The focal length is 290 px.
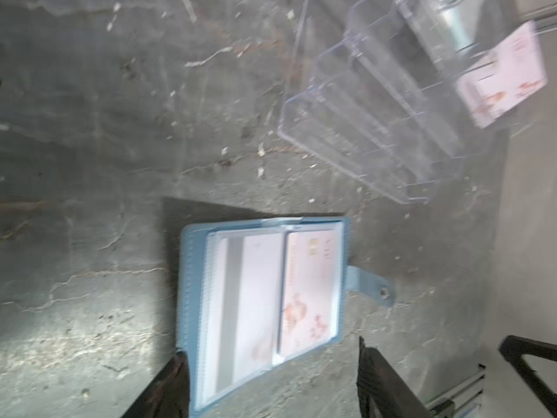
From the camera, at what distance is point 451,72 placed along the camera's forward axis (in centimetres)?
21.9

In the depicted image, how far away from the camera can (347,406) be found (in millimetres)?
293

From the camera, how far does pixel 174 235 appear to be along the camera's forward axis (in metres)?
0.162

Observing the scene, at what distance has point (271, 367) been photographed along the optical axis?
0.206m

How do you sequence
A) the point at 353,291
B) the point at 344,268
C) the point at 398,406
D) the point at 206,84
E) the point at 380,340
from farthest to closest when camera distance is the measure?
the point at 380,340
the point at 353,291
the point at 344,268
the point at 206,84
the point at 398,406

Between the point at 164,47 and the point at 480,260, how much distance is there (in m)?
0.628

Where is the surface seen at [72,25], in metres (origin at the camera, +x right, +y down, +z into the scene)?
(-0.090, -0.074, 0.124)

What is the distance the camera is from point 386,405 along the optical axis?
0.244 ft

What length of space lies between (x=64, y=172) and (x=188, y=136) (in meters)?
0.061

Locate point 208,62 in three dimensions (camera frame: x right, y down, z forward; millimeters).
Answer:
(-41, -79, 166)

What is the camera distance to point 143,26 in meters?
0.143

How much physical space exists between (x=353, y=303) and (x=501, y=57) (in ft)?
0.739

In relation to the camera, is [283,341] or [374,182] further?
[374,182]

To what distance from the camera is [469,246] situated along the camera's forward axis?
0.509 meters

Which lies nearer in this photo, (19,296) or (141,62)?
(19,296)

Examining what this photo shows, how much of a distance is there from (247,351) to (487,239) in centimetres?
57.9

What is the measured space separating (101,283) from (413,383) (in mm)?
412

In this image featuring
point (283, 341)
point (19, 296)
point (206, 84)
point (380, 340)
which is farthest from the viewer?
point (380, 340)

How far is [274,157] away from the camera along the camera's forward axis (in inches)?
8.04

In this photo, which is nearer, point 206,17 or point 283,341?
point 206,17

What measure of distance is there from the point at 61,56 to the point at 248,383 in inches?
8.16

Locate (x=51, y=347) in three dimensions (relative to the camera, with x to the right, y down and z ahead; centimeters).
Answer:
(-10.1, 5.8, 13.0)

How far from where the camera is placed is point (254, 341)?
194 millimetres
